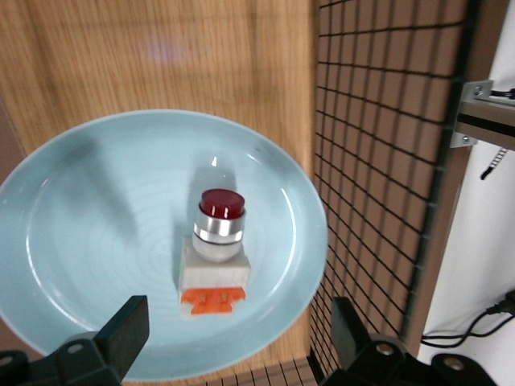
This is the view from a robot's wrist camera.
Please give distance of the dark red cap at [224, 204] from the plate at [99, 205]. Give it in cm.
6.9 cm
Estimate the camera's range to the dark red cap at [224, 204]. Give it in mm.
164 mm
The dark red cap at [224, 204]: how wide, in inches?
0.9 in
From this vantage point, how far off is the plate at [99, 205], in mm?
169 mm
